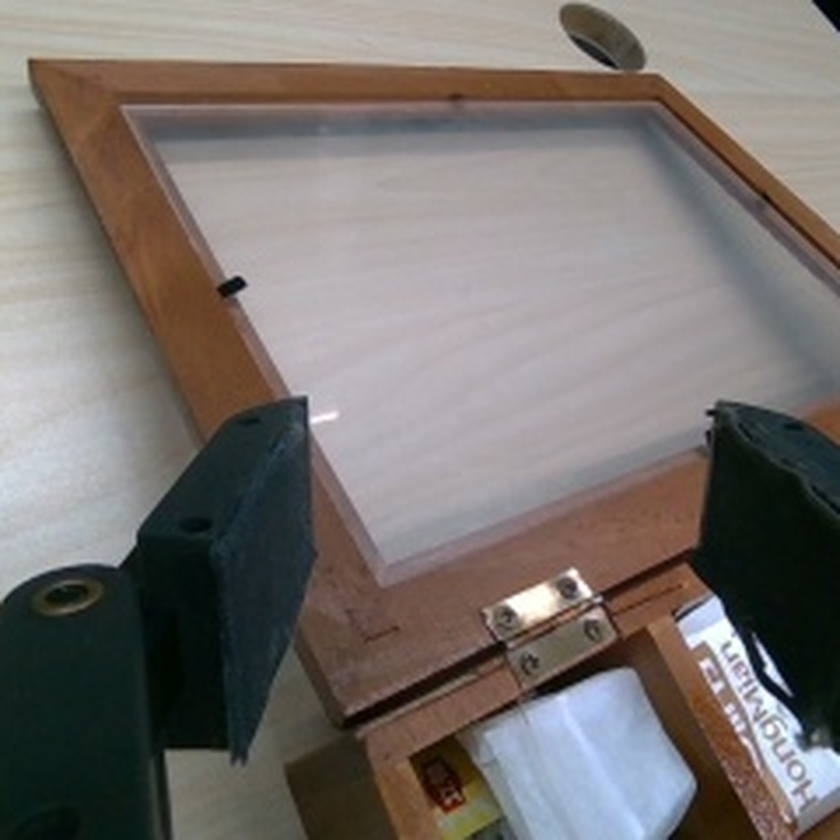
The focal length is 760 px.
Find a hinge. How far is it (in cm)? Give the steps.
Position in the image: (547, 621)
Opposite edges: (532, 590), (573, 664)
Apparent size = √((573 − 532)² + (664 − 590)²) = 85 px
Physical size ≈ 1.5 cm
Depth = focal length × physical size ÷ apparent size = 760 × 1.5 ÷ 85 = 13.4 cm
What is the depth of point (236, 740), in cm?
7.4
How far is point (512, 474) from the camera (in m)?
0.22
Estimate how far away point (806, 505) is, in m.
0.08
